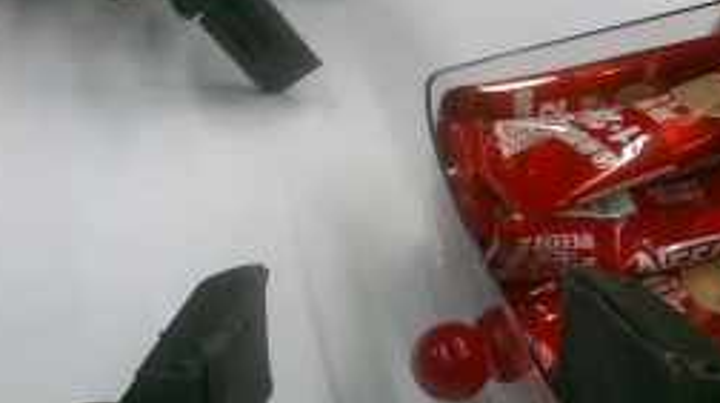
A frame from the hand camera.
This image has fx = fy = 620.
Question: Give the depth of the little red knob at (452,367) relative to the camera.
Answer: Roughly 5in.

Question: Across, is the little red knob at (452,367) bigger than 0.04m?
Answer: No.

